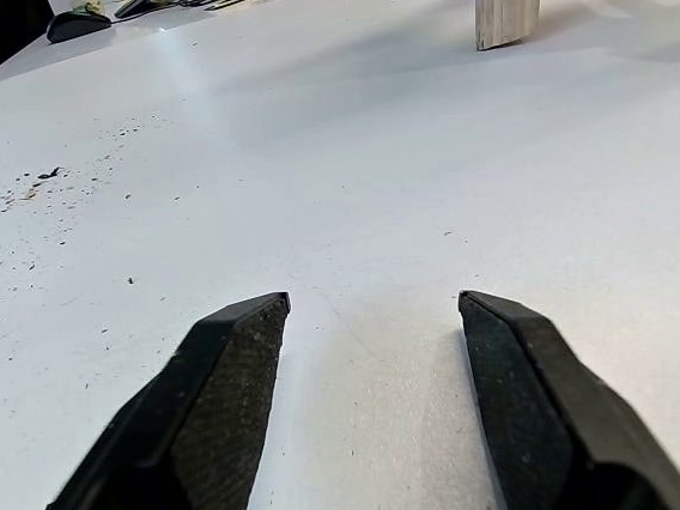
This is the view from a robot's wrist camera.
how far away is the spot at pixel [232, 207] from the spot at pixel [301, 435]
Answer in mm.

119 mm

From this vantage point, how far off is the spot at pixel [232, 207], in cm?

17.9 cm

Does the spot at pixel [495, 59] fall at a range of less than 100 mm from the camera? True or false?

False

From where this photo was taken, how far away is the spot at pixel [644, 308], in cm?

9.7 cm

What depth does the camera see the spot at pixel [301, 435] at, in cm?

9.0 cm

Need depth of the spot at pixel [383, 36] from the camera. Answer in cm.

32.9 cm

